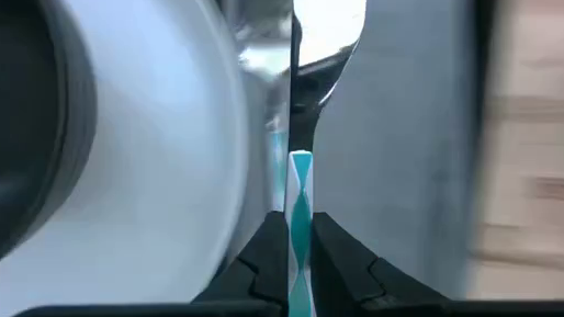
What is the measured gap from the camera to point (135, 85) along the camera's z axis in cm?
19.3

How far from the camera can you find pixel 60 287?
200 mm

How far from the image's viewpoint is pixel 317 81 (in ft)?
0.636

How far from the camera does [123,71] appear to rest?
7.59 inches

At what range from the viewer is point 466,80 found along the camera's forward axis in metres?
0.189

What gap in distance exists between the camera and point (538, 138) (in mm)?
205

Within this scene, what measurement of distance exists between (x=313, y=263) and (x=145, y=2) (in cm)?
16.7

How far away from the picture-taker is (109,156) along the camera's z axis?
198 millimetres

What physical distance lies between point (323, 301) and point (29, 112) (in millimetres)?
182

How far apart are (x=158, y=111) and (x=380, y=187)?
0.129 metres

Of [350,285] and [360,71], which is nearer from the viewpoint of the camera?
[350,285]

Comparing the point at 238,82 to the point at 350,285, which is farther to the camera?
the point at 238,82

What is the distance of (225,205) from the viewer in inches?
7.88

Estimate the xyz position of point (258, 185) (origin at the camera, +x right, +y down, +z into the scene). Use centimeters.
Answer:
(-1.3, 1.5, 19.7)

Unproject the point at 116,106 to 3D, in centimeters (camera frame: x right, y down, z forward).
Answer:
(-9.1, -2.8, 19.5)

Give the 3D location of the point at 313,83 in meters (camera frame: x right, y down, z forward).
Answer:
(0.017, -0.040, 0.194)

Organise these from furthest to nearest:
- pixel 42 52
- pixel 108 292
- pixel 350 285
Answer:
pixel 108 292 → pixel 42 52 → pixel 350 285

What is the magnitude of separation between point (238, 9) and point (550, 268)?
23.2cm

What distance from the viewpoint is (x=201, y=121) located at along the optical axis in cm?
19.5

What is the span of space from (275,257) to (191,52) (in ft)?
0.483

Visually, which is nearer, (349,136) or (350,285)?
(350,285)

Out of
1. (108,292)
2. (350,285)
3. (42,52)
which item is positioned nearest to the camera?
(350,285)

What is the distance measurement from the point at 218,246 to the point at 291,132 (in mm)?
76
